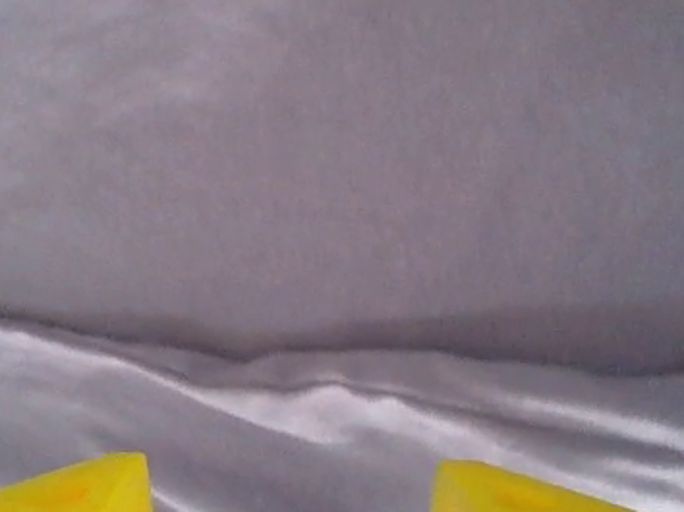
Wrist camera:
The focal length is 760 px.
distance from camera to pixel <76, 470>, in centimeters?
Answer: 8.6cm
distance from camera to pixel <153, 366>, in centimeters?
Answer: 21.7cm
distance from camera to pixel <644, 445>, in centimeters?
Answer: 18.2cm
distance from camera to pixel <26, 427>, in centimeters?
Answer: 24.2cm
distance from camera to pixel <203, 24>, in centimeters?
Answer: 17.8cm
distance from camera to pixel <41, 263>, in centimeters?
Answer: 21.8cm
